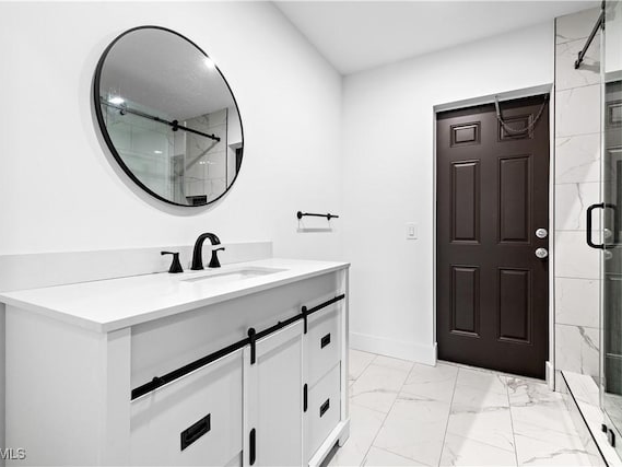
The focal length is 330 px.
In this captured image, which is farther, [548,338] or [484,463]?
[548,338]

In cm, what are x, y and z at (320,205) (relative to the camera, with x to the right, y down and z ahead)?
(7, -21, 250)

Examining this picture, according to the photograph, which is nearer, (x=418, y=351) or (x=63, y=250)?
(x=63, y=250)

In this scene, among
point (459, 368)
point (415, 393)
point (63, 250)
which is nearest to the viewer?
point (63, 250)

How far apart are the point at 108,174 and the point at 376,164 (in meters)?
2.03

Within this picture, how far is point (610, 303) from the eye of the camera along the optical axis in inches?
59.1

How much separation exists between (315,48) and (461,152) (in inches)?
52.3

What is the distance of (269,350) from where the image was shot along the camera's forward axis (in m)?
1.06

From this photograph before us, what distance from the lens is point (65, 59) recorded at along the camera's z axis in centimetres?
100

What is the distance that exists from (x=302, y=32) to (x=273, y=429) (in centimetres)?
233

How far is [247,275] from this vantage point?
1.48 metres

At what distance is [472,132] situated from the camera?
97.0 inches

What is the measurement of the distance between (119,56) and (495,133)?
7.68 ft

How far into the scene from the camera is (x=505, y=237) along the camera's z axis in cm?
236

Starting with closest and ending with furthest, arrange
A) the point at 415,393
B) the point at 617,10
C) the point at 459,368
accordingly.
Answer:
the point at 617,10
the point at 415,393
the point at 459,368

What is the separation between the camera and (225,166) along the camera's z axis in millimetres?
1606

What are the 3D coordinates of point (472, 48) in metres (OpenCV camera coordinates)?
(1.14, -1.30, 2.37)

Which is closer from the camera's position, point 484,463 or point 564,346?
point 484,463

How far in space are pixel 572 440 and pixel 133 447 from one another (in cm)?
194

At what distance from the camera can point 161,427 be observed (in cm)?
72

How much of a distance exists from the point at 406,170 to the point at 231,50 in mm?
1521

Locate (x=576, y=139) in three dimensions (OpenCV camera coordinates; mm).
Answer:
(1620, -575, 2082)

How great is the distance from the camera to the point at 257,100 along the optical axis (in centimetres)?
184
